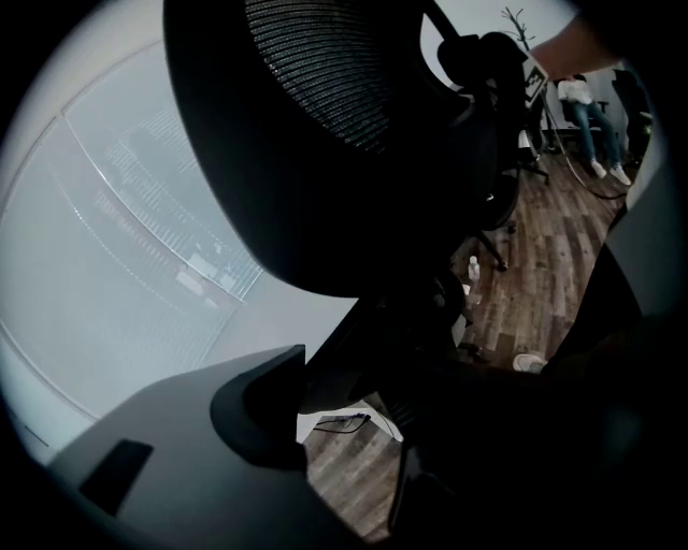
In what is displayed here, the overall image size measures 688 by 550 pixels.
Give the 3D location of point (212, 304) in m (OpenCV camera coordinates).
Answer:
(-0.546, 0.134, 0.559)

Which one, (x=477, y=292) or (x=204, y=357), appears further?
(x=477, y=292)

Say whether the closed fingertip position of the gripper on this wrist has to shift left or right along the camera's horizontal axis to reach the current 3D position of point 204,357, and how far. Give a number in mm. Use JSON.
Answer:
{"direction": "left", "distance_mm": 626}

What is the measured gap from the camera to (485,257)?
0.960 meters

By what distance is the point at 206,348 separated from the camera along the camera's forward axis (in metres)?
0.547

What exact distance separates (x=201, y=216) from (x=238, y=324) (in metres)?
0.478

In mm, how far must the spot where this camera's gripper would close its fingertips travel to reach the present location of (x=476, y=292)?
1174

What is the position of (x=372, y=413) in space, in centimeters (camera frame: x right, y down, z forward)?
(15.7, 77.2, 71.6)

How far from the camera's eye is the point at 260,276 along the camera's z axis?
2.224ft

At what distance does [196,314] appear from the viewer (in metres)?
0.518

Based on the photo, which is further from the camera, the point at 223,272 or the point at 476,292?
the point at 476,292

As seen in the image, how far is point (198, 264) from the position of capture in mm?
513

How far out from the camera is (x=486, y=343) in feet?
2.285

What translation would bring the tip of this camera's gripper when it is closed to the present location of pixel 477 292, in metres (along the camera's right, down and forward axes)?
(0.877, 0.081, 0.779)

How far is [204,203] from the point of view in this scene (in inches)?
19.51

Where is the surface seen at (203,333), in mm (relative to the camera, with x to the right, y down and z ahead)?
(-596, 261, 539)

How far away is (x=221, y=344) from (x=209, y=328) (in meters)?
0.097

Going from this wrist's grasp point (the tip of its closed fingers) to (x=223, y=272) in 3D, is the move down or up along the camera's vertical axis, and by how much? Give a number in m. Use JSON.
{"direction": "up", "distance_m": 0.054}

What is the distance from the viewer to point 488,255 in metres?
0.946

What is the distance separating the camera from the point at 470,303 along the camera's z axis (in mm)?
890

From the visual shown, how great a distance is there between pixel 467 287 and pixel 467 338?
33.5 cm

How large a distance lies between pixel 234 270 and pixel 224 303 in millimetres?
151

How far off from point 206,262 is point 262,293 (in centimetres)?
26.3

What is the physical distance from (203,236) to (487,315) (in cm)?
150.2
